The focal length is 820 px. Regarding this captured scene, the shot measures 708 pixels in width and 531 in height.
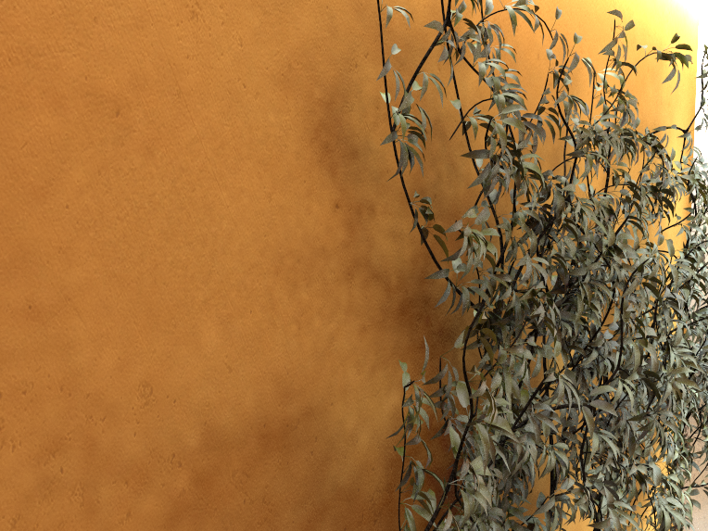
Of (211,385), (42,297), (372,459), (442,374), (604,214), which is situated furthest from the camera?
(604,214)

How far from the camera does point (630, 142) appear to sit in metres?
2.58

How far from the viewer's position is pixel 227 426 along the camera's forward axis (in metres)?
1.74

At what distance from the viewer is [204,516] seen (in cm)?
169

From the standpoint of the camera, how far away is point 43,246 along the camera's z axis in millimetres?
1413

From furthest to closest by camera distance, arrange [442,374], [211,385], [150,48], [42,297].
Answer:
[442,374]
[211,385]
[150,48]
[42,297]

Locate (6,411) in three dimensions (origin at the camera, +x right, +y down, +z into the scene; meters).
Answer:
(-0.57, 0.24, 1.37)

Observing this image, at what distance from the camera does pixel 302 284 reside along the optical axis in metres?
1.90

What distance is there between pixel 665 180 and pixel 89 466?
2173mm

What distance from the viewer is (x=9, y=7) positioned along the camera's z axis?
1.36 metres

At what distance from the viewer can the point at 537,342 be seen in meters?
2.81

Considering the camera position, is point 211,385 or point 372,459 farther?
point 372,459

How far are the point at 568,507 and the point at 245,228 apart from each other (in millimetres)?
1641

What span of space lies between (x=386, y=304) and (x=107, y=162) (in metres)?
0.88

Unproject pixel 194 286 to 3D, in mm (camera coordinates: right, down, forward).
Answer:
(-320, 43, 1660)

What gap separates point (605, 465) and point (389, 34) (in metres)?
1.27

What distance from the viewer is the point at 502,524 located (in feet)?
7.08

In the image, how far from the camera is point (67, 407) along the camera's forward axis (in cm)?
145

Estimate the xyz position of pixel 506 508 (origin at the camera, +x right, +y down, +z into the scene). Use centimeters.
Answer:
(43, 69, 232)

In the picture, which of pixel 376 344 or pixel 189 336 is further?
pixel 376 344

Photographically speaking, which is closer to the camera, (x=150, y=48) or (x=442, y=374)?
(x=150, y=48)

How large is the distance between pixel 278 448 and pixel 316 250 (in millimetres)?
461

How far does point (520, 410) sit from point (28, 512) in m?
1.29
